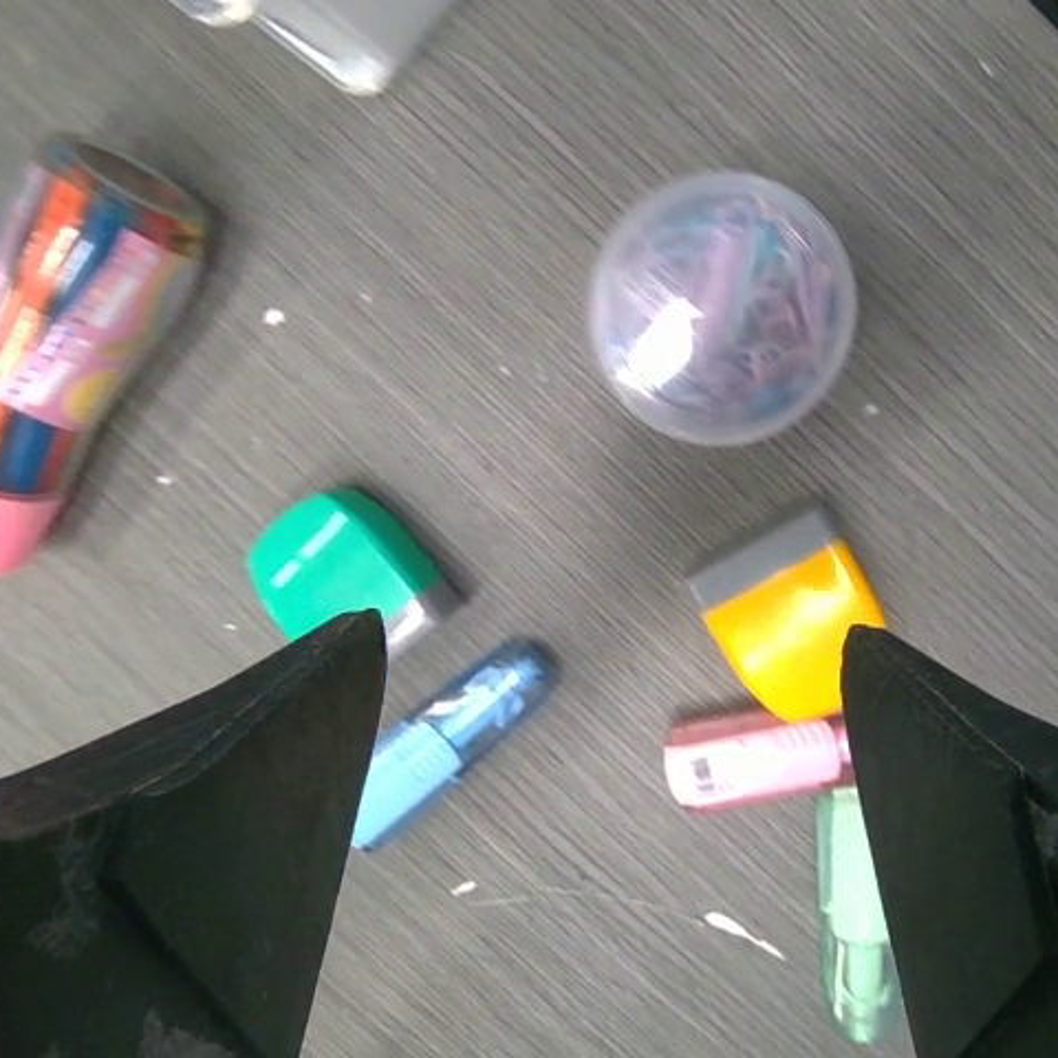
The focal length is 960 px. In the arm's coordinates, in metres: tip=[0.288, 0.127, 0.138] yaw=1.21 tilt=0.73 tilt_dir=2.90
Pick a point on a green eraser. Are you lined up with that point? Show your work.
Green eraser: pixel (336, 560)
Going straight down, the gripper lands at: (660, 521)
Error right in the picture ≈ -0.089 m
Error up in the picture ≈ -0.010 m
Picture right, in the arm's axes = (cos(yaw), sin(yaw)) = (cos(1.21), sin(1.21)) = (0.353, 0.936)
Picture up, in the arm's axes = (-sin(yaw), cos(yaw)) = (-0.936, 0.353)
Move = error right × picture right + error up × picture up = -0.089 × (0.353, 0.936) + (-0.010) × (-0.936, 0.353) = (-0.022, -0.087) m
New position = tip + move = (0.288, 0.127) + (-0.022, -0.087) = (0.266, 0.040) m
Length of the move = √((-0.022)² + (-0.087)²) = 0.090 m
Lined up (within 0.02 m)? 0.090 ≥ 0.02, so no
